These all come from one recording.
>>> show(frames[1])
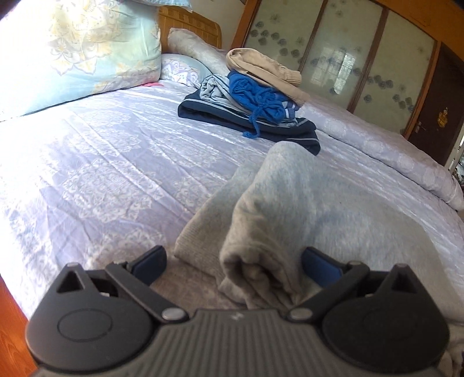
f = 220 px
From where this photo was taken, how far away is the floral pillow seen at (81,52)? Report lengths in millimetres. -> 307 mm.
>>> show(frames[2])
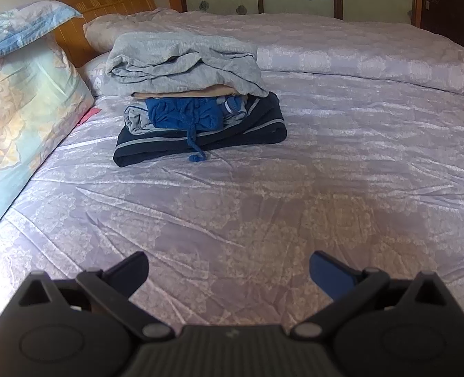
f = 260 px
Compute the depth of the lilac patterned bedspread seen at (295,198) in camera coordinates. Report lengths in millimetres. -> 363 mm.
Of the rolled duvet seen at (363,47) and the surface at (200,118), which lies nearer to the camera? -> The surface at (200,118).
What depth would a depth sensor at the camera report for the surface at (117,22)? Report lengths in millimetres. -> 887 mm.
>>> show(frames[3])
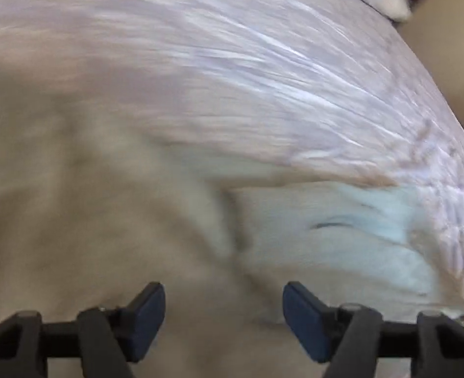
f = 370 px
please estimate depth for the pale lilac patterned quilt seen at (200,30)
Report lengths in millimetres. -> 365 mm.
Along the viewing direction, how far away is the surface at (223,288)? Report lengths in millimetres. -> 200 mm.
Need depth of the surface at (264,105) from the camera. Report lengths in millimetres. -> 341 mm.
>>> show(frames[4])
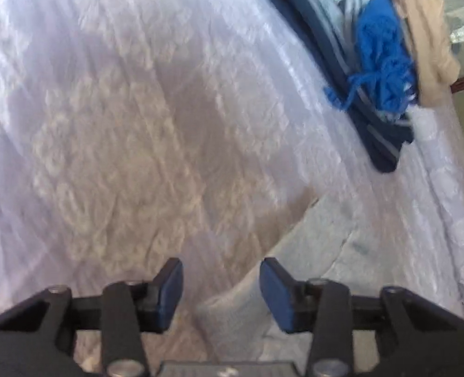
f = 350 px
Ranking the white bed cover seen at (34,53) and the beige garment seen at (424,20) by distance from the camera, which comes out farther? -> The beige garment.
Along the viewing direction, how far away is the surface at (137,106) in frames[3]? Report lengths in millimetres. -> 254 mm.
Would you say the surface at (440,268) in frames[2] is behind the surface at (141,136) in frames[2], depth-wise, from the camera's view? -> No.
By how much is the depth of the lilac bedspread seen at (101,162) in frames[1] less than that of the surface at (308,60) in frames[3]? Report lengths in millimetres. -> 258 mm.
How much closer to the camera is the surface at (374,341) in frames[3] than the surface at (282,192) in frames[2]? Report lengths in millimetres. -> 297 mm.
